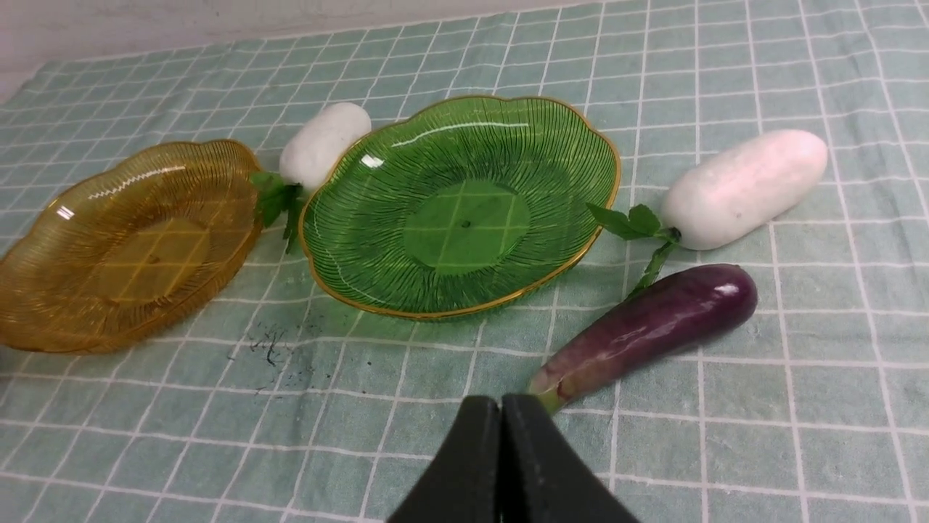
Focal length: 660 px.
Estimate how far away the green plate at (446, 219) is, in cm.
49.8
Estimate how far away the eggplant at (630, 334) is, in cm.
39.5
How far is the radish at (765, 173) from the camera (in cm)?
46.0
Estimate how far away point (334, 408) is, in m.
0.44
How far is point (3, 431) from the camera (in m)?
0.50
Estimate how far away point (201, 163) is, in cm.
63.3
